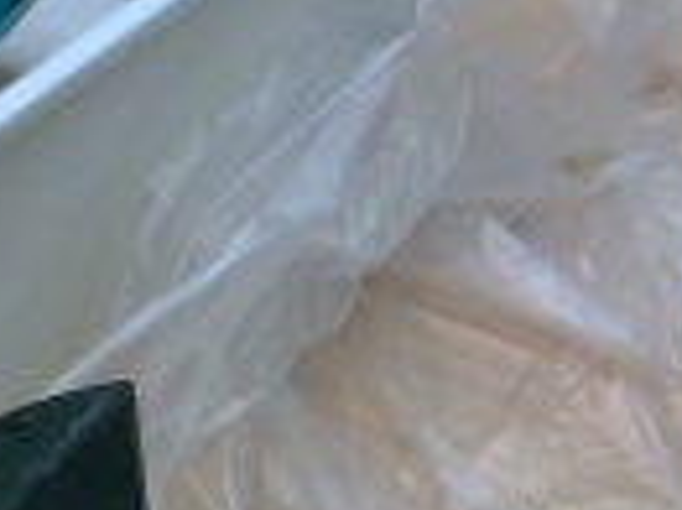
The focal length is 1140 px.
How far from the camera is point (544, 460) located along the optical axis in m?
0.22

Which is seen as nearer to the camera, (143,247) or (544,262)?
(143,247)

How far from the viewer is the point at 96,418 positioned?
0.09 meters

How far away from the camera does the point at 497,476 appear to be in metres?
0.22

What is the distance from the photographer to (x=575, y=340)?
24.0 centimetres

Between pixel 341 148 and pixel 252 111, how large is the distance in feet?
0.06

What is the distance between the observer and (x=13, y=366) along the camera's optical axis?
0.693ft

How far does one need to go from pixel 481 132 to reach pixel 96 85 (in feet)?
0.26

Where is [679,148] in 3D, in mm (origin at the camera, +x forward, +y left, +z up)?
(269, -82, 26)

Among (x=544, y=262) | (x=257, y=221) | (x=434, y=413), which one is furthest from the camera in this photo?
(x=544, y=262)

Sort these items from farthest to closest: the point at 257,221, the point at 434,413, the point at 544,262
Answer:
the point at 544,262, the point at 434,413, the point at 257,221

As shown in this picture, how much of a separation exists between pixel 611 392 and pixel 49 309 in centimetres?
11.1

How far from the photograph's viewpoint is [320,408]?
0.23 metres

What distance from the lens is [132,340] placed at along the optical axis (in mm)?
167

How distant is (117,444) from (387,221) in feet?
0.36

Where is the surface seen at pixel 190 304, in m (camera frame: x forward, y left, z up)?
(0.171, 0.021, -0.008)

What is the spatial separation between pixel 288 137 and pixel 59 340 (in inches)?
2.69

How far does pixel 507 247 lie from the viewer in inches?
10.03

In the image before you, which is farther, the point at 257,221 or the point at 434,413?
the point at 434,413

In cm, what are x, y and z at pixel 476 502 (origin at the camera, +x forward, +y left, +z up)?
(21.6, -2.6, -4.8)

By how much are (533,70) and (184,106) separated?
6.5 centimetres

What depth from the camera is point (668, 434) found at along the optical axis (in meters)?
0.22
